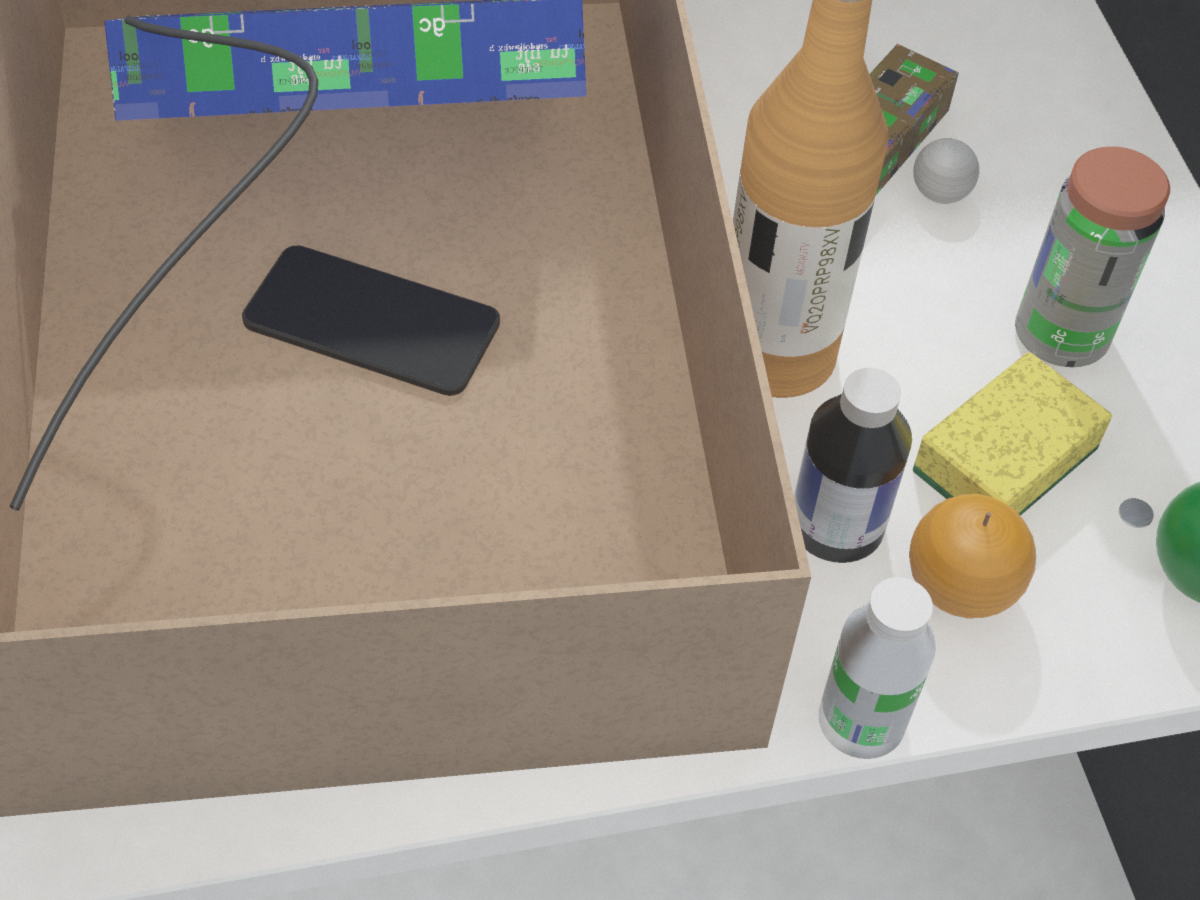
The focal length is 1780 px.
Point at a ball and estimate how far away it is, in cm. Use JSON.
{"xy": [946, 170], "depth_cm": 115.1}
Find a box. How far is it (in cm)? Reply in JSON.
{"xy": [350, 58], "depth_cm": 103.7}
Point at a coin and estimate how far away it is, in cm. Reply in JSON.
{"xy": [1136, 513], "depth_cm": 103.9}
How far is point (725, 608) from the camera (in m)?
0.819
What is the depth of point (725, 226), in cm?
93.1
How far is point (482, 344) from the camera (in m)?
1.082
